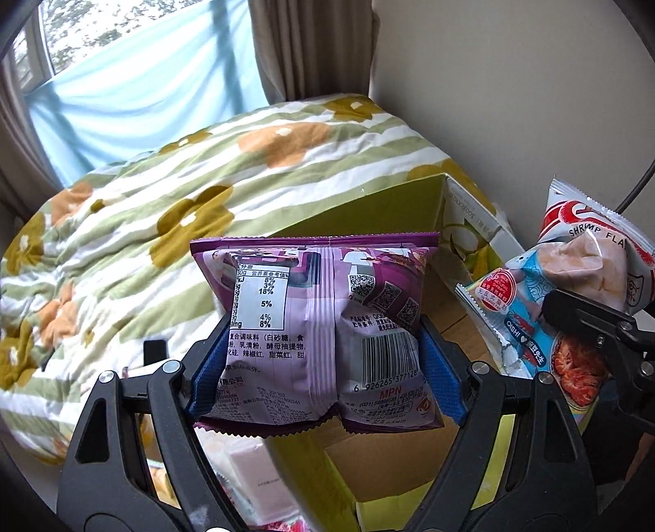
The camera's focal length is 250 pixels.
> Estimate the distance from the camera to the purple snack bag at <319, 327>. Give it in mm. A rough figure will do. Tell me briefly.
It's about 74 mm away.
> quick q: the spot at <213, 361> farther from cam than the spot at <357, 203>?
No.
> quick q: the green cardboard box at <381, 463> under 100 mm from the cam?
No.
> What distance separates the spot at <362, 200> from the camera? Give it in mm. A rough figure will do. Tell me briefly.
The camera is 230 mm from the spot at <362, 200>.
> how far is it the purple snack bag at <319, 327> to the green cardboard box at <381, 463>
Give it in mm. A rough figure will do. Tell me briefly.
Best guess: 238 mm.
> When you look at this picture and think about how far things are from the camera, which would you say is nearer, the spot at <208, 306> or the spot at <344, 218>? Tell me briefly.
The spot at <344, 218>.
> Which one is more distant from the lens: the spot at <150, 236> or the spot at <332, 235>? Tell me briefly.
That would be the spot at <150, 236>.
